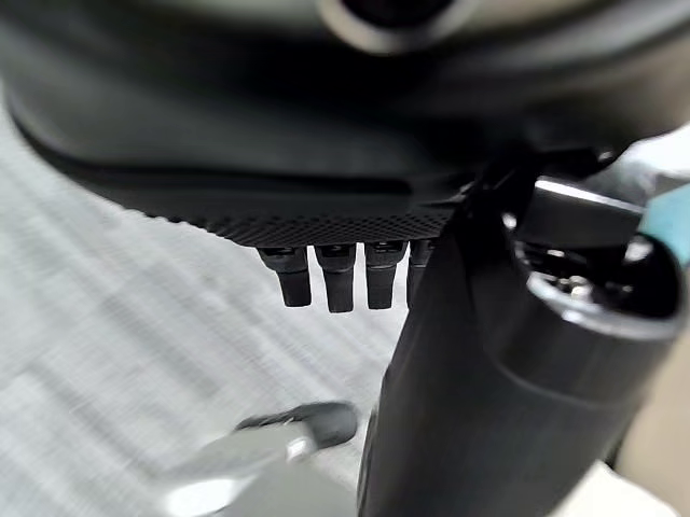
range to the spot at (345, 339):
615 millimetres.
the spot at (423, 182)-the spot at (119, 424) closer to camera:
The spot at (423, 182).
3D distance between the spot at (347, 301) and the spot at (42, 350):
633 millimetres.
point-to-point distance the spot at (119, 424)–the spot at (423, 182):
673 millimetres.
